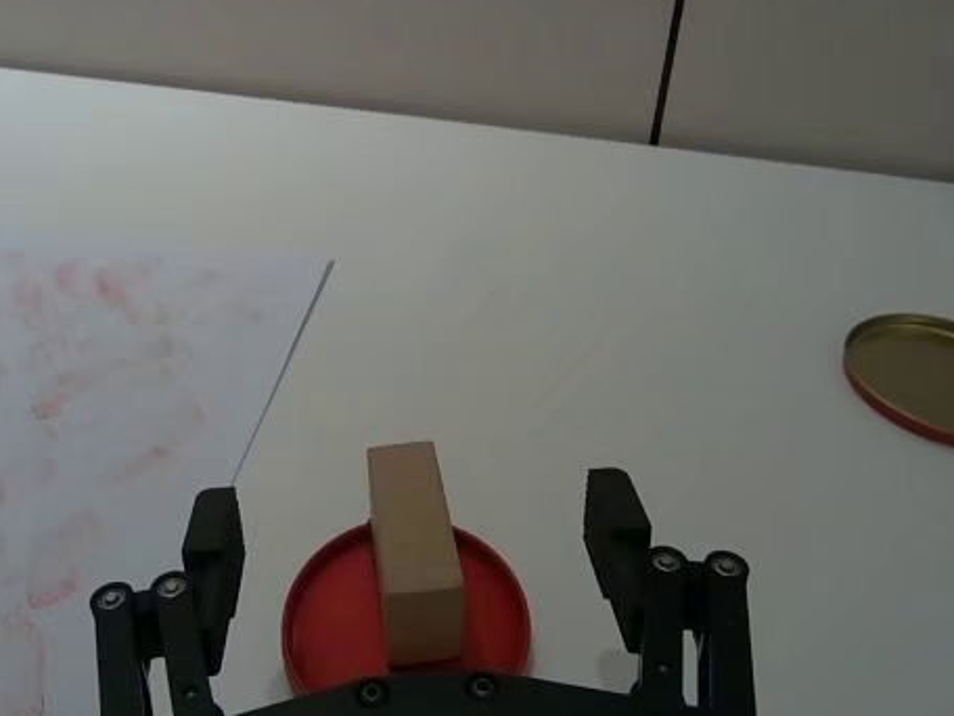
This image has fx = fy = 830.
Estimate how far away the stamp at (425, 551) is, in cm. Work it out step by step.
True size: about 1.9 cm
Endpoints: (376, 558), (457, 547)
Apparent size = sqrt((457 - 376)^2 + (558 - 547)^2) = 82 px
Depth = focal length * true size / apparent size = 830 * 1.9 / 82 = 19.2 cm
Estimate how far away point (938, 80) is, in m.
0.42
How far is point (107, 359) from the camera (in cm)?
30.4
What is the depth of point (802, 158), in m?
0.46
